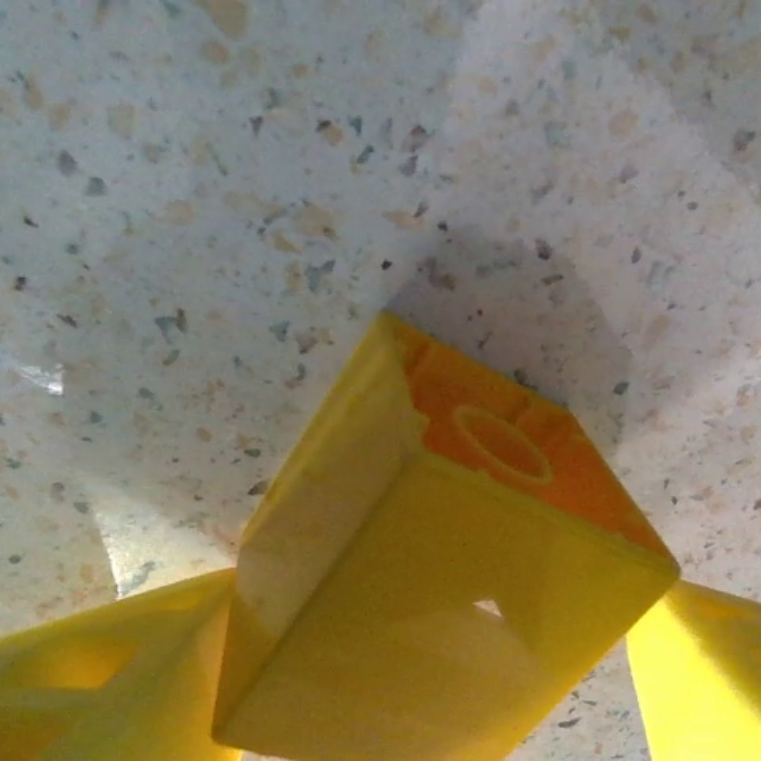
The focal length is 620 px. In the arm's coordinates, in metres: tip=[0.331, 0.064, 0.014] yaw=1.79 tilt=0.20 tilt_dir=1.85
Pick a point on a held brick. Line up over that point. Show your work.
Held brick: pixel (408, 617)
Spot straight below the gripper: (445, 606)
Gap right in the image ≈ -0.008 m
Gap up in the image ≈ 0.021 m
Image right, in the arm's axes = (cos(yaw), sin(yaw)) = (cos(1.79), sin(1.79)) = (-0.217, 0.976)
Image up, in the arm's axes = (-sin(yaw), cos(yaw)) = (-0.976, -0.217)
Move = gap right × image right + gap up × image up = -0.008 × (-0.217, 0.976) + 0.021 × (-0.976, -0.217) = (-0.019, -0.012) m
New position = tip + move = (0.331, 0.064) + (-0.019, -0.012) = (0.312, 0.052) m
Length of the move = √((-0.019)² + (-0.012)²) = 0.022 m
Lined up before the move (within 0.02 m)? 0.022 ≥ 0.02, so no
